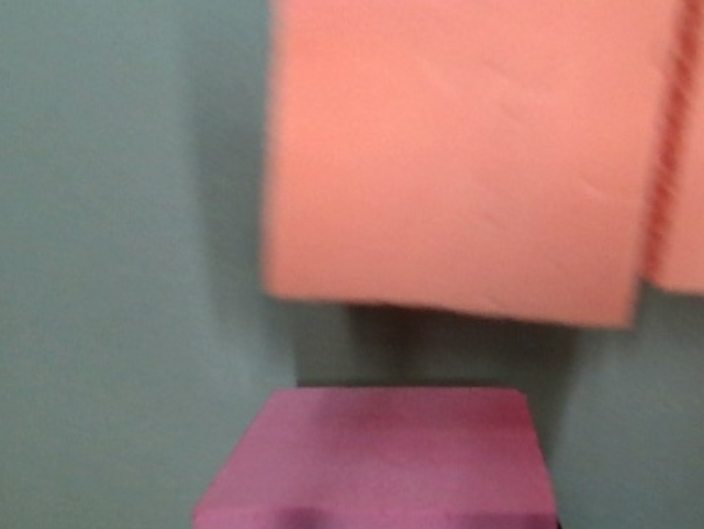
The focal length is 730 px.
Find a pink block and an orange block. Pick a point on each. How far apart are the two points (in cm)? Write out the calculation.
Pink block: at (374, 524), depth ≈ 11.3 cm
Orange block: at (465, 100), depth ≈ 10.4 cm
Difference in the image plane ≈ 6.6 cm
Depth difference = 11.3 - 10.4 = 0.9 cm
Straight-line distance = √(difference in the image plane² + depth difference²) = √(6.6² + 0.9²) = 6.7 cm
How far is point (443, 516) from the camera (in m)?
0.113
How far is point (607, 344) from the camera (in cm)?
18.6
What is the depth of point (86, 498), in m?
0.199
